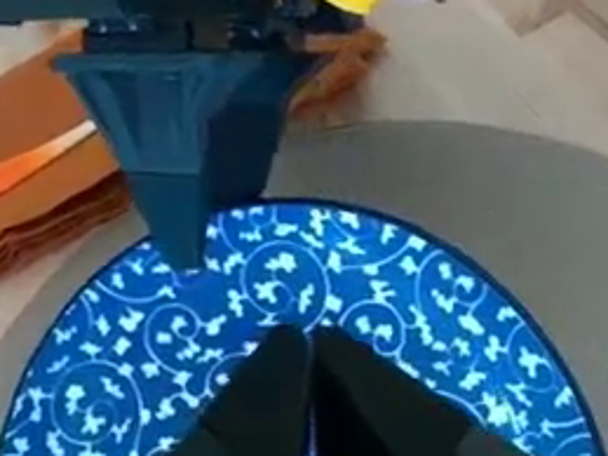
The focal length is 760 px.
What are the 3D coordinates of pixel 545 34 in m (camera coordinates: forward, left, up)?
(0.351, -0.107, 0.086)

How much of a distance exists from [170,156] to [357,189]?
0.119 m

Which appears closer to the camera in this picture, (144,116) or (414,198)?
(144,116)

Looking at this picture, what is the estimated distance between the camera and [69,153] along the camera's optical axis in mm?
376

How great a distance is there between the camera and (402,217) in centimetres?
32.5

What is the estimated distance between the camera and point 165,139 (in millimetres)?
236

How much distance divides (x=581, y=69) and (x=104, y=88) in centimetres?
21.1

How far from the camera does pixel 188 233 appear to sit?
252mm

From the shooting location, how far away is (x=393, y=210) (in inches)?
12.97

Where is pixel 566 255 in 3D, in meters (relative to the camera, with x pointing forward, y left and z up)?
(0.301, -0.099, -0.010)

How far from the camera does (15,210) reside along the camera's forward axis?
0.371 metres

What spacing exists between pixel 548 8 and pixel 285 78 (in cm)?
16.0

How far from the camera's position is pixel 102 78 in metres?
0.226

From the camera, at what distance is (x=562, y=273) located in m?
0.298

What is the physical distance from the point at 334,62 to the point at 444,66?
0.051m

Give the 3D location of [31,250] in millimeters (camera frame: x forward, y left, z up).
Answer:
(372, 136, -11)

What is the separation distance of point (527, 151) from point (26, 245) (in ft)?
0.780

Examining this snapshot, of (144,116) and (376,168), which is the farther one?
(376,168)

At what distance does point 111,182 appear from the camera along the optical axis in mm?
366

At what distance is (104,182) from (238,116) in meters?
0.137
